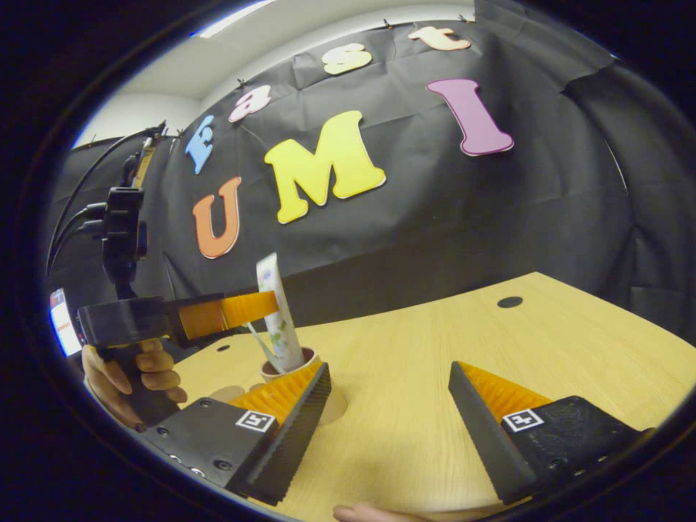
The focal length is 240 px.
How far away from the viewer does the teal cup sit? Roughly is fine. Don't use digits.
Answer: Teal cup not found.
Of the spot at (461, 211) and the spot at (402, 366), which sits deeper in the scene?
Answer: The spot at (461, 211).
